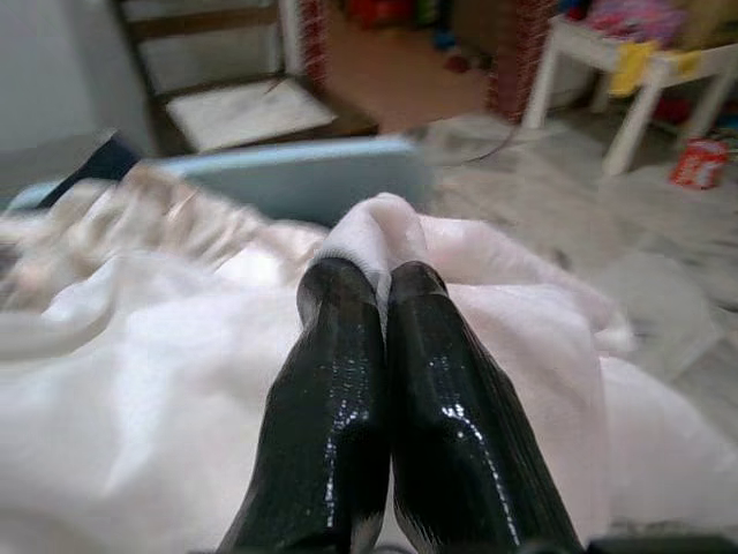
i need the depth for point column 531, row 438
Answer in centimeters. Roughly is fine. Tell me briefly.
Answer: I'd estimate 6 cm.
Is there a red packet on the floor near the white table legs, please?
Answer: Yes, there is a red packet on the floor by the white table legs.
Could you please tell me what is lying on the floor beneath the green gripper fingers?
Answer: The gripper fingers are actually black rather than green, and they are over pale, crumpled cloth.
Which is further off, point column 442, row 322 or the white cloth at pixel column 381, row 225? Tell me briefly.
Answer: It's the white cloth at pixel column 381, row 225.
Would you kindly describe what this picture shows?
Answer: Two shiny black gripper fingers are at a fold of pale fabric among a pile of light-coloured cloth, with a chair, a light blue object and a cluttered white table in the background.
